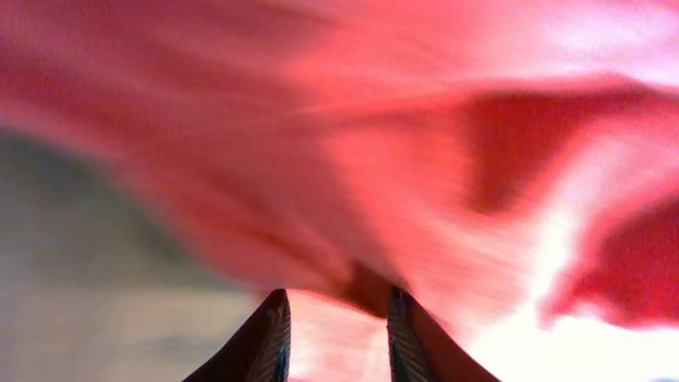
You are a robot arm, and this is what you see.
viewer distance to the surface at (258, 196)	3 inches
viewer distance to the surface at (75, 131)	3 inches
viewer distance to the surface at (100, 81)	3 inches
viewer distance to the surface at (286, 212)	3 inches
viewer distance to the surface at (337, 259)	3 inches
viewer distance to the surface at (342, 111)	3 inches
